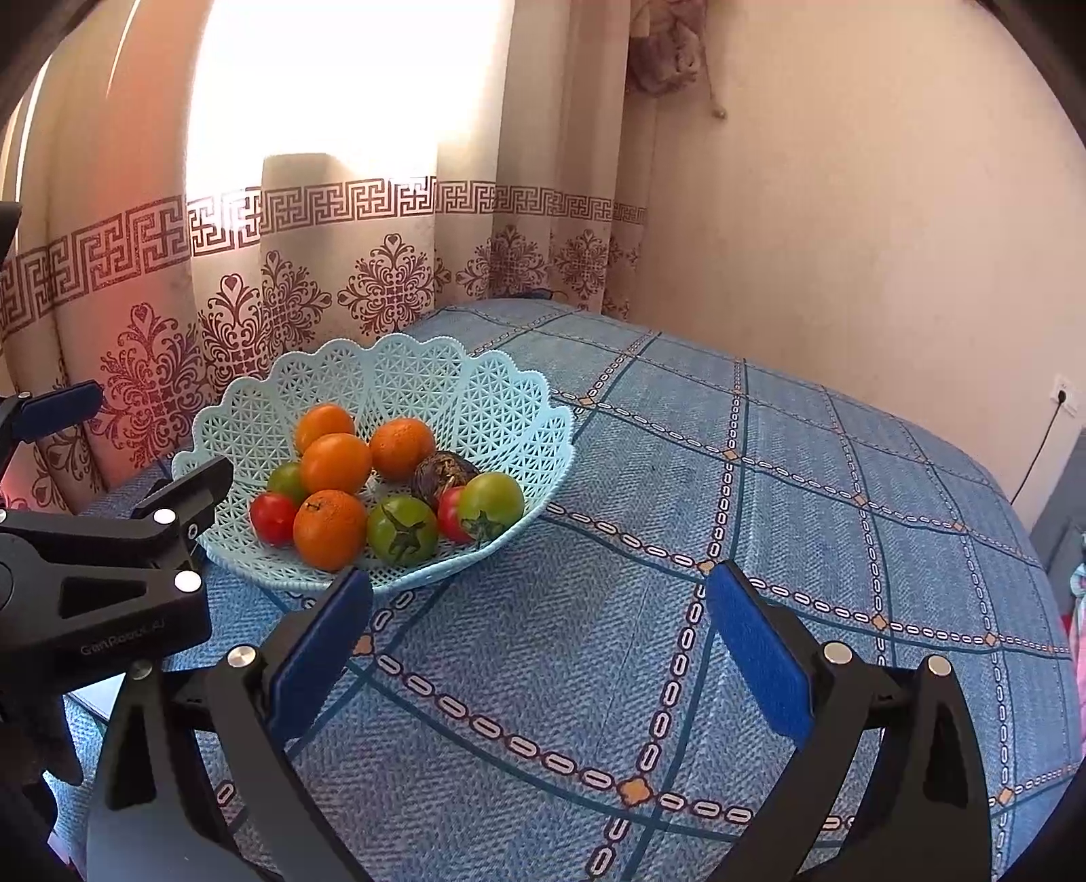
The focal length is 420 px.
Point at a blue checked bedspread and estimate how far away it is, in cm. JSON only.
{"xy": [541, 714], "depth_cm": 14.1}
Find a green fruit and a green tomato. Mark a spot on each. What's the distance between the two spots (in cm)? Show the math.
Green fruit: pixel (401, 531), depth ≈ 17.3 cm
Green tomato: pixel (492, 501), depth ≈ 16.3 cm
Difference across the image ≈ 4.4 cm
Depth difference = 17.3 − 16.3 = 1.0 cm
Total distance = √(difference across the image² + depth difference²) = √(4.4² + 1.0²) = 4.5 cm
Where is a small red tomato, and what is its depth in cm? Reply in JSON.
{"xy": [273, 513], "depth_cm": 17.0}
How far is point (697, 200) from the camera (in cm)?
91.8
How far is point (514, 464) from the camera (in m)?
0.24
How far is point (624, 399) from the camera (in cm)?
35.0
